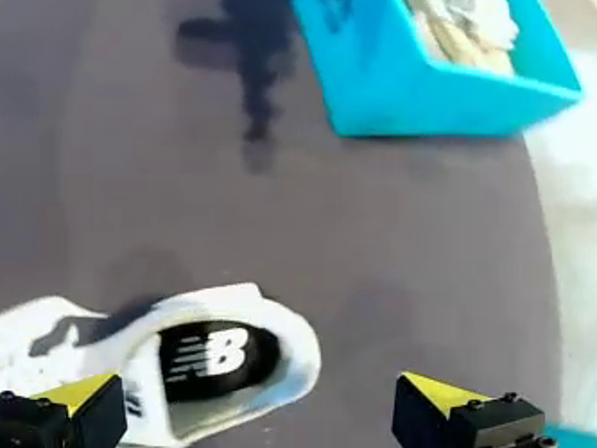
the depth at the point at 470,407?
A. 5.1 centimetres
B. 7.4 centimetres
B
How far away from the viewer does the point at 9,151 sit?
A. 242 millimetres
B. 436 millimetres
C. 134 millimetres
A
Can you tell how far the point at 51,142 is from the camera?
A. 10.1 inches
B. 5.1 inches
A
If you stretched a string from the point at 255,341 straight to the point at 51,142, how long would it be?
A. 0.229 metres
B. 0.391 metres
A
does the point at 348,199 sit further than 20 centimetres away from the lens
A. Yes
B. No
A
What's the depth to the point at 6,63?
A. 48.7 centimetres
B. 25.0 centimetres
B
